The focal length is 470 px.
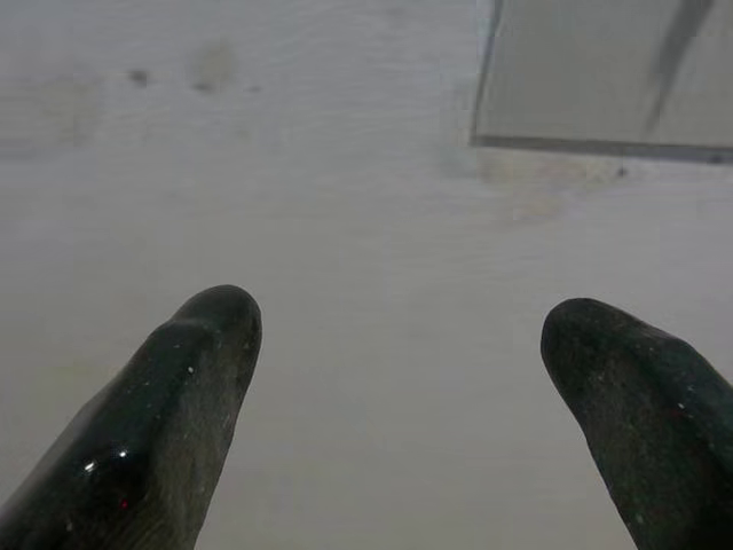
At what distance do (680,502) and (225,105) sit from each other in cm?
27.1

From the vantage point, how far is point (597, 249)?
12.26 inches

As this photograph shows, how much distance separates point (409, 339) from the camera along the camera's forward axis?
1.152 ft

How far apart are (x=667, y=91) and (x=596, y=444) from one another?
0.813 ft

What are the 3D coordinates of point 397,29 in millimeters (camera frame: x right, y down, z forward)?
(12, -128, 244)

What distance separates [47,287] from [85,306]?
28 millimetres

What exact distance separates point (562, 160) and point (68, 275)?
1.117ft

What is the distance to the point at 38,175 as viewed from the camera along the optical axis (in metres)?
0.289

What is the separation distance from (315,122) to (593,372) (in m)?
0.226

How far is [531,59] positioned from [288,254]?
0.615 ft

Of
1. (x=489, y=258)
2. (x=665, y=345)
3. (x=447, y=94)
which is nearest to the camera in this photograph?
(x=665, y=345)

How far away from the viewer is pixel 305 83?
25.9 cm

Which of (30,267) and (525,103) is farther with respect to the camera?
(30,267)

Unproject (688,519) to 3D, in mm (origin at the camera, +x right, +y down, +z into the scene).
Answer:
(42, 33, 62)

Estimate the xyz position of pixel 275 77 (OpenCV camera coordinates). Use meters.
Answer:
(-0.055, -0.108, 0.258)

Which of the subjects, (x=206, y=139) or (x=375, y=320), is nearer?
(x=206, y=139)

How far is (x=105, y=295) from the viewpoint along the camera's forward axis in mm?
335

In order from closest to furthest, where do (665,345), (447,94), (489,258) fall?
(665,345) < (447,94) < (489,258)

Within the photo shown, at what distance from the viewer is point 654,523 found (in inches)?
2.71

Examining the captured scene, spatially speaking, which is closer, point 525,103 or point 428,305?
point 525,103

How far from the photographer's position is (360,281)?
325mm

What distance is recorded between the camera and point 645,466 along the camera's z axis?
7.0 centimetres

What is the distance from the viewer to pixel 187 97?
0.264 meters
